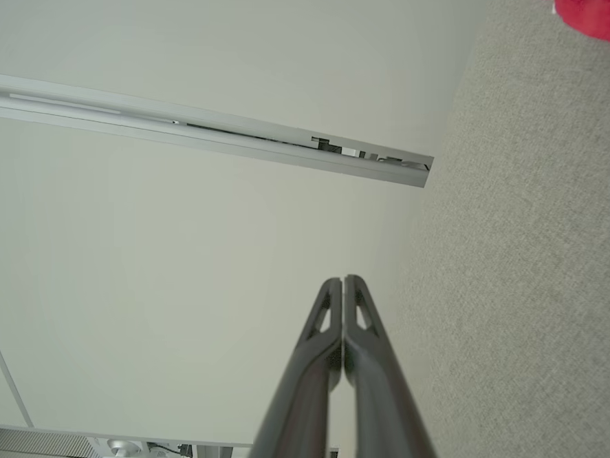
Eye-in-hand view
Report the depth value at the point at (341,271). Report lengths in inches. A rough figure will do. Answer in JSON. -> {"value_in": 30}
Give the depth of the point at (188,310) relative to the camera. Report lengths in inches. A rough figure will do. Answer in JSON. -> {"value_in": 32}
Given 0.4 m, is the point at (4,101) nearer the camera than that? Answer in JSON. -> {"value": false}
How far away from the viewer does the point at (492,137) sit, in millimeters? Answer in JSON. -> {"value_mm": 264}
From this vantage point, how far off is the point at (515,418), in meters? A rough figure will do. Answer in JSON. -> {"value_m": 0.17}
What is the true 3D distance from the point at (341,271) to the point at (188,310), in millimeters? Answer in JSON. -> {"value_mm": 372}
